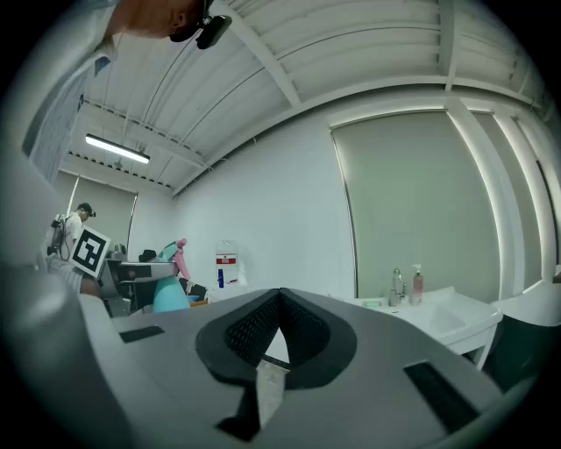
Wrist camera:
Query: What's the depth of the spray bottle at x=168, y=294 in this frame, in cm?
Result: ~17.6 centimeters
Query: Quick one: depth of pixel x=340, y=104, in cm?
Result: ~114.4 centimeters
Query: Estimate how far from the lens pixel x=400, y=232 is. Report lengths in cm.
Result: ~85.2 centimeters
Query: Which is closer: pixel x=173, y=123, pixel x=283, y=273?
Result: Pixel x=283, y=273
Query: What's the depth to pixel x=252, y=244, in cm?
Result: ~139.1 centimeters
